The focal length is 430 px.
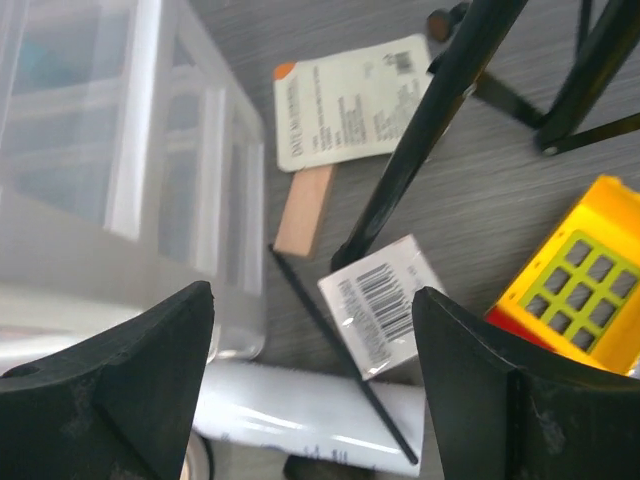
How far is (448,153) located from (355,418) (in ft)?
0.581

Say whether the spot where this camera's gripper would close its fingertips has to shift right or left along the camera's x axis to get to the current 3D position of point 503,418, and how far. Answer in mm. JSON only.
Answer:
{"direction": "right", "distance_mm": 36}

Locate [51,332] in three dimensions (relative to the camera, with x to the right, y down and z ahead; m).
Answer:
(-0.075, 0.026, 0.119)

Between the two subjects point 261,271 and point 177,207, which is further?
point 261,271

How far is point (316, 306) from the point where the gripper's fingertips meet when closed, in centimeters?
11.2

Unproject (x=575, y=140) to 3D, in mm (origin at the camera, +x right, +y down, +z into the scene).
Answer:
(145, -56, 244)

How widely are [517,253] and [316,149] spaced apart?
14.2 centimetres

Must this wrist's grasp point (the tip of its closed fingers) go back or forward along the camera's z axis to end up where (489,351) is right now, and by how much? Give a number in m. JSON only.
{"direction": "back", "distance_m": 0.061}

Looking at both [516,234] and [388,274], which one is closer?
[388,274]

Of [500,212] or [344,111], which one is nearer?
[500,212]

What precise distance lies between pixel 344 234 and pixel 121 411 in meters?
0.215

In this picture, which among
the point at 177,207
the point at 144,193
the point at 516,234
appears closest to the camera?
the point at 144,193

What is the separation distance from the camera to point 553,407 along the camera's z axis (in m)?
0.062

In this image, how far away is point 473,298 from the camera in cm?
25.9

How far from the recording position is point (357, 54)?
319 mm

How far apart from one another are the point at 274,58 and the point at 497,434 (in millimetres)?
319

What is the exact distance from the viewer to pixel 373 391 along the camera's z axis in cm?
21.8

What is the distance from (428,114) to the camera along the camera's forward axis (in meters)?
0.150

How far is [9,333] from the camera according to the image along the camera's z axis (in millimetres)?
105

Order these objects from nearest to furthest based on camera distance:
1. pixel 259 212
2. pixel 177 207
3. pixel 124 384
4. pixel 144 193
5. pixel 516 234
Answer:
pixel 124 384 < pixel 144 193 < pixel 177 207 < pixel 516 234 < pixel 259 212

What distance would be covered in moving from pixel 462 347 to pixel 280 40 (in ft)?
1.010

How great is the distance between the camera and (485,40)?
125mm

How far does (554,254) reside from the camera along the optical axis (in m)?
0.251

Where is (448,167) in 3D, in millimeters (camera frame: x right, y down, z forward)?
(84, -48, 285)

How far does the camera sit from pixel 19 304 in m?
0.102

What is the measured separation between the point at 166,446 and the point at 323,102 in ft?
0.822

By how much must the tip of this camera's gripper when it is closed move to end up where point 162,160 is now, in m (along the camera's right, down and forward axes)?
(-0.060, -0.052, 0.023)
